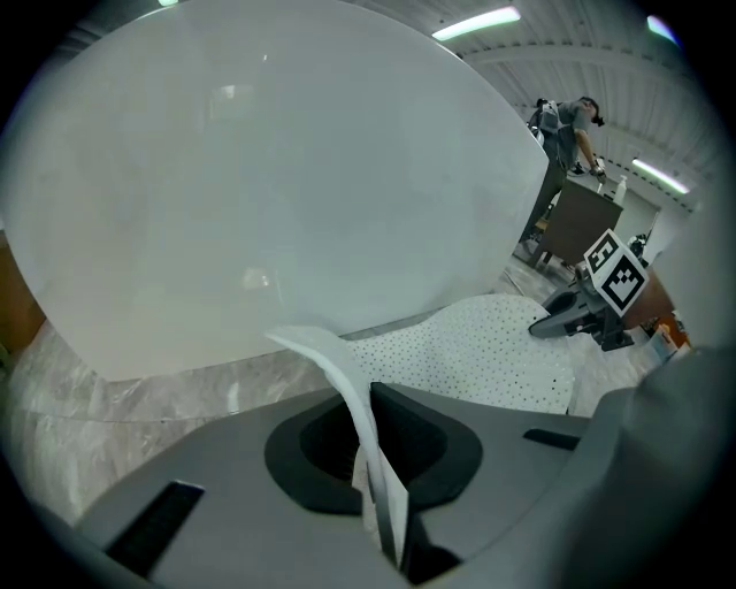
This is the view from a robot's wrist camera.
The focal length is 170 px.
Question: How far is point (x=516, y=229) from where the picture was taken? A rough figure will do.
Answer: 517 mm

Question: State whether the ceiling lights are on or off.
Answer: The ceiling lights are on.

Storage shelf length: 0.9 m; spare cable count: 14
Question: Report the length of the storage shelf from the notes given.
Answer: 0.9 m

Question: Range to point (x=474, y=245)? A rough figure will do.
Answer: 444 mm

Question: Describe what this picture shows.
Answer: A wide-angle view from a gripper shows a thin white piece held in its jaws in front of a large glossy white surface, with a dotted white sheet, a second gripper bearing black-and-white markers, and a person in the background.

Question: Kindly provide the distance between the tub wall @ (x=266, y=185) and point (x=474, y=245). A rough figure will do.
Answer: 510 mm

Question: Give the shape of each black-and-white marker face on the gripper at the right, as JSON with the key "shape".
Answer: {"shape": "square"}

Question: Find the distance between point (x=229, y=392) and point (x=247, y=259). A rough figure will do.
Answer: 263 mm

